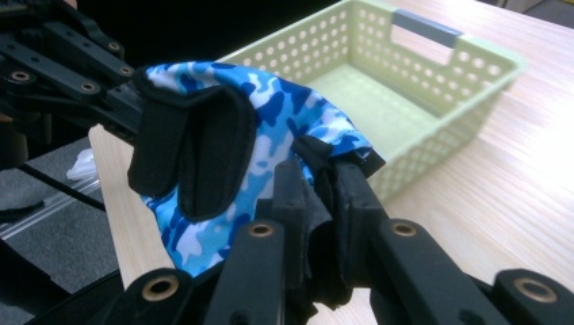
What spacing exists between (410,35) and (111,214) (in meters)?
0.447

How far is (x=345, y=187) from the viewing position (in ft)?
0.240

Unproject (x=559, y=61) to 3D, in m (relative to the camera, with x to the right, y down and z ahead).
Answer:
(0.316, -0.117, 0.339)

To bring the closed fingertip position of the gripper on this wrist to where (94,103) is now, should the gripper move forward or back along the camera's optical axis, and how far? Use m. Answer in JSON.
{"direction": "forward", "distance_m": 0.027}

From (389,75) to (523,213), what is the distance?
200mm

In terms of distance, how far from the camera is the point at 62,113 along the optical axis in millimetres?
137

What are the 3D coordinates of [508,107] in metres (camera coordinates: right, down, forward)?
(0.236, -0.058, 0.310)

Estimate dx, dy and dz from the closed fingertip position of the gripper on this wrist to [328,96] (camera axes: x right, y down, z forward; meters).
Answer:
(0.043, -0.088, 0.252)

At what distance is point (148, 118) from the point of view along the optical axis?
0.446 feet

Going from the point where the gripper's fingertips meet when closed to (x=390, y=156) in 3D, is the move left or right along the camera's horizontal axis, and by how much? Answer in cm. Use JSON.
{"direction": "right", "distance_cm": 6.1}

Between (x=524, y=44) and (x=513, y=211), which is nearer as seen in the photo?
(x=513, y=211)

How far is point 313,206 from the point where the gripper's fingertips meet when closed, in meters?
0.035

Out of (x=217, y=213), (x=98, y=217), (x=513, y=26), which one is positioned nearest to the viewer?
(x=217, y=213)

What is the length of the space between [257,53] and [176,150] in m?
0.234

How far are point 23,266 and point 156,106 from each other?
1.473ft

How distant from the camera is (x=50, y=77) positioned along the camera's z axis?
0.430 ft

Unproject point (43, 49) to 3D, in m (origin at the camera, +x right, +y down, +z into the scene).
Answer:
(-0.130, -0.060, 0.156)

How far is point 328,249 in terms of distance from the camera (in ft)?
0.253

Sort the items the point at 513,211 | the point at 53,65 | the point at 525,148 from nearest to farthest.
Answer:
1. the point at 53,65
2. the point at 513,211
3. the point at 525,148

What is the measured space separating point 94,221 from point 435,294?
1332mm

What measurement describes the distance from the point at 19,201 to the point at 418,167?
161.4 cm

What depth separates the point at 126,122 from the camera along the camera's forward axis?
0.144m

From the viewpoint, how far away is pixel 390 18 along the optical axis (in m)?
0.312

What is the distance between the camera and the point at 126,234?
29.3cm

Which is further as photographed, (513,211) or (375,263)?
(513,211)

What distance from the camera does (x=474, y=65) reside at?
26.5cm

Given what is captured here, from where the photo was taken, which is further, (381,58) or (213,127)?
(381,58)
